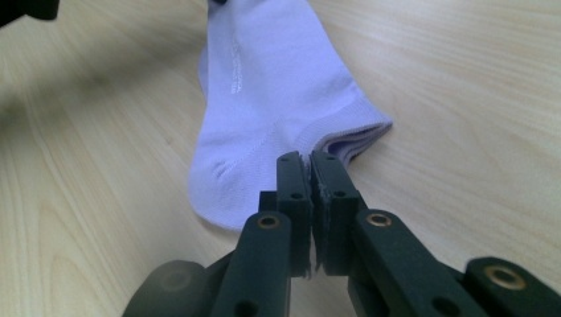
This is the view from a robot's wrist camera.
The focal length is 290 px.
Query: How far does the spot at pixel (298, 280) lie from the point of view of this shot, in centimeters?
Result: Maybe 10.6 centimeters.
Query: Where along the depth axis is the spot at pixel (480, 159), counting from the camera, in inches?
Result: The depth is 4.9 inches.
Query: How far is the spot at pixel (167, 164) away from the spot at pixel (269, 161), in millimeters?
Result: Somewhere around 74 millimeters.
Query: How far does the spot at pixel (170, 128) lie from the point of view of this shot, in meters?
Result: It's about 0.183 meters away.
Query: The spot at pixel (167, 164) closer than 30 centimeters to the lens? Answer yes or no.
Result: Yes.
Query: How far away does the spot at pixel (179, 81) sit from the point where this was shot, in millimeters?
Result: Roughly 211 millimeters from the viewpoint.
